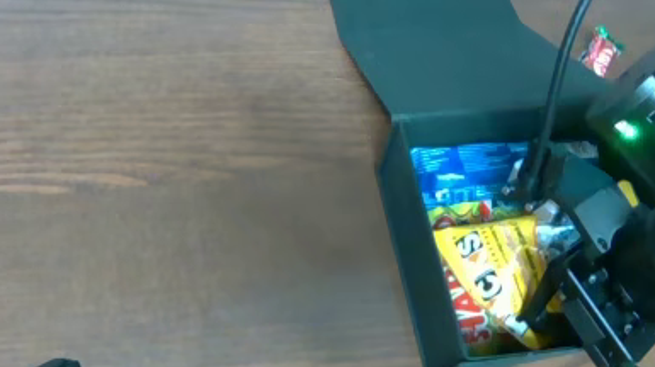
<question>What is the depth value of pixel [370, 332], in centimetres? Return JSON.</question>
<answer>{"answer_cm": 41.9}</answer>
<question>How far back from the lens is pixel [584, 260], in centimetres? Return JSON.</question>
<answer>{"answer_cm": 31.5}</answer>
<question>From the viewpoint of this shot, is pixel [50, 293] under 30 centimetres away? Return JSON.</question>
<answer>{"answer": false}</answer>
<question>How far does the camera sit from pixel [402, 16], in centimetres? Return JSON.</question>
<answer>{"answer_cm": 57.8}</answer>
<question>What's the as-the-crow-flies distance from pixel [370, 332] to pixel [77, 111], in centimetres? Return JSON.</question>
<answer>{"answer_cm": 31.8}</answer>
